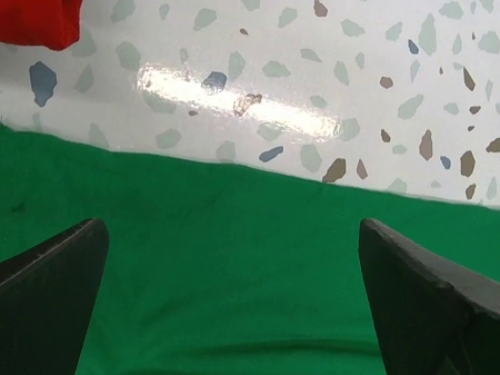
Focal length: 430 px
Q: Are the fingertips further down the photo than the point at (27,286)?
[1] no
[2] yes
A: 1
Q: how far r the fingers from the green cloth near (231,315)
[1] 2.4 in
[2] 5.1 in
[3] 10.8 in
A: 2
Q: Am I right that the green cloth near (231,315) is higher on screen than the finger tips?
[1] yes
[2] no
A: 2
